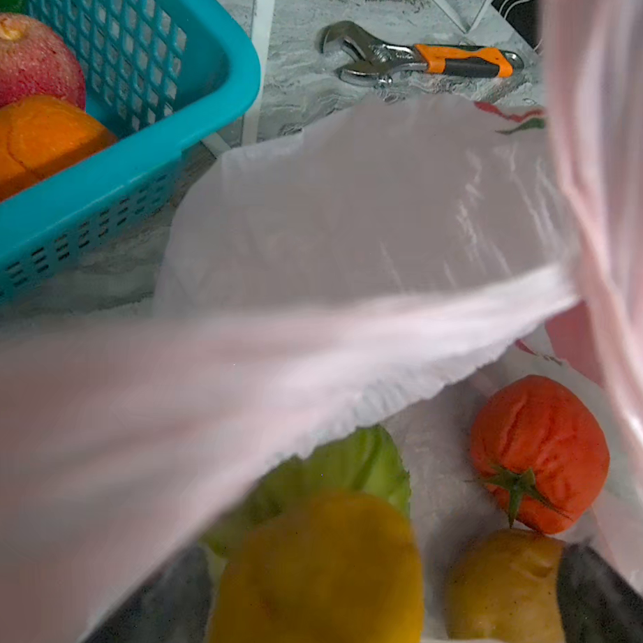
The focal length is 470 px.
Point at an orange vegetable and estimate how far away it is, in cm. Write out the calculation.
Location: (540, 446)
Edge pixels: (489, 490), (594, 417)
Apparent span = √((594 - 489)² + (490 - 417)²) = 128 px
True span ≈ 6.9 cm
Depth = focal length × true span / apparent span = 470 × 6.9 / 128 = 25.3 cm
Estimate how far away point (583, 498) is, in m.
0.246
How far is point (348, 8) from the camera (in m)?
0.406
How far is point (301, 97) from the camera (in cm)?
35.2
